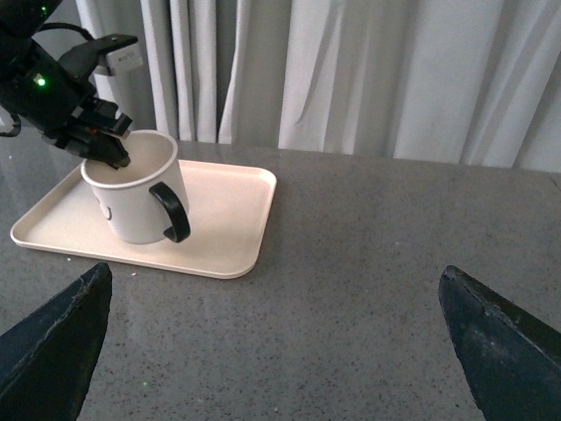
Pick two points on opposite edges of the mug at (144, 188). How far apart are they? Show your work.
True size ≈ 8.9 cm
Edges: (96, 198), (183, 181)
Size in pixels = √((183 − 96)² + (198 − 181)²) = 89 px
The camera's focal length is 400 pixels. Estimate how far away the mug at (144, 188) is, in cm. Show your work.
Distance = focal length × true size / size in pixels = 400 × 8.9 / 89 = 40.0 cm
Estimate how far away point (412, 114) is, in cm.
58.8
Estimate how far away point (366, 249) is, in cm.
45.9
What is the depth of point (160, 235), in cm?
42.1
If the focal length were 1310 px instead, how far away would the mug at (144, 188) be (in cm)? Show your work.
Distance = focal length × true size / size in pixels = 1310 × 8.9 / 89 = 131.0 cm
